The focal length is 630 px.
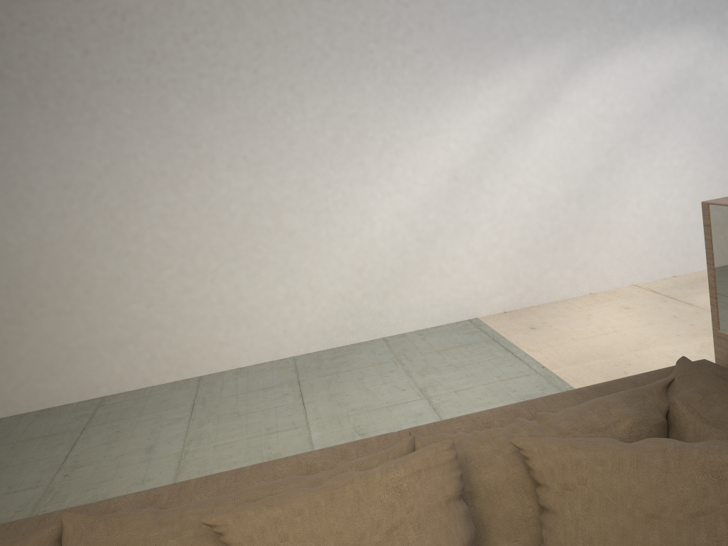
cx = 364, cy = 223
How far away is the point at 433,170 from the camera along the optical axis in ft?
13.2

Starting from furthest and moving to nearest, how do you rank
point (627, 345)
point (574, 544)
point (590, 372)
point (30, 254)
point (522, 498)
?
point (30, 254) > point (627, 345) > point (590, 372) > point (522, 498) > point (574, 544)

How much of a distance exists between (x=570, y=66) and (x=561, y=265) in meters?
1.32

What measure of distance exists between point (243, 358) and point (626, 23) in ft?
10.9

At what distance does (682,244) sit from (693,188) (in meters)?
0.39

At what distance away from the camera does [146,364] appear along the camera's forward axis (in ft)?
12.6

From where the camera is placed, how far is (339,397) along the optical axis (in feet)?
10.6

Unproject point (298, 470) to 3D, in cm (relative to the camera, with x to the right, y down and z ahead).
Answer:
(-14, 52, 132)

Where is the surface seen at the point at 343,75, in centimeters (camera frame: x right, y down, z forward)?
(-13, -91, 387)

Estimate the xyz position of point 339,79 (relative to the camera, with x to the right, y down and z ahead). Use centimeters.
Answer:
(-15, -88, 387)

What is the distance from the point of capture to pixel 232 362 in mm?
3942

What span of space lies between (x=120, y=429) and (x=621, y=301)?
308 cm

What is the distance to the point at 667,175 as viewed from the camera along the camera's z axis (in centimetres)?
432

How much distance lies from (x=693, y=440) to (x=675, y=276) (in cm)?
354

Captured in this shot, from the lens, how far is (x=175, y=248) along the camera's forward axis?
3809 mm

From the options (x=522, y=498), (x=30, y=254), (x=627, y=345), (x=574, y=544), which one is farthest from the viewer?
(x=30, y=254)

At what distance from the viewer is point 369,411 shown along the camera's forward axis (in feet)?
9.89

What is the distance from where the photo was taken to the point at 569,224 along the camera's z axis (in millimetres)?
4233

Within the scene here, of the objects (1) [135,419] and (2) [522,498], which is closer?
(2) [522,498]

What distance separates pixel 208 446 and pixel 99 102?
2.06m

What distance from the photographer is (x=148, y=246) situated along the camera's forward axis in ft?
12.4

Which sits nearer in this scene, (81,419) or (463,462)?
(463,462)

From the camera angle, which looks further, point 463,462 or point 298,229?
point 298,229
